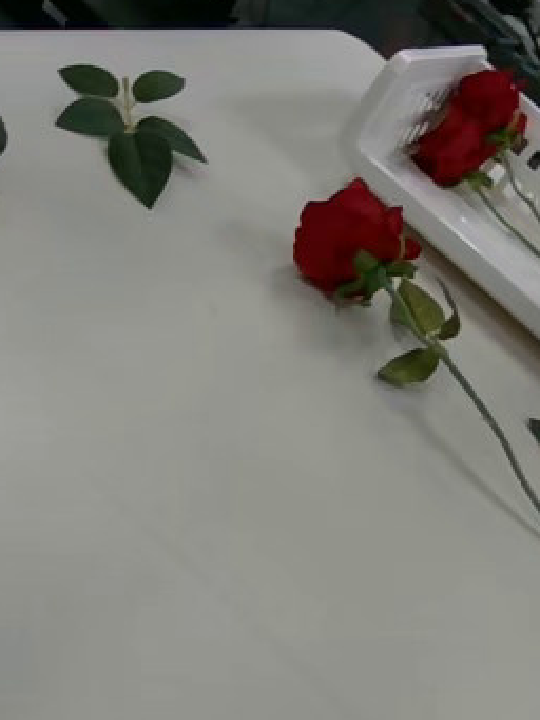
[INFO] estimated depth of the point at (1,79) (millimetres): 619
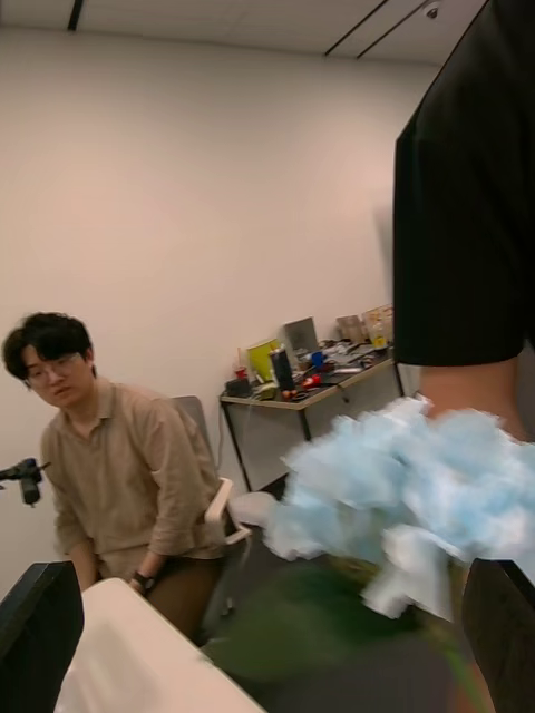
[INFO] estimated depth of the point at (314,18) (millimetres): 2688
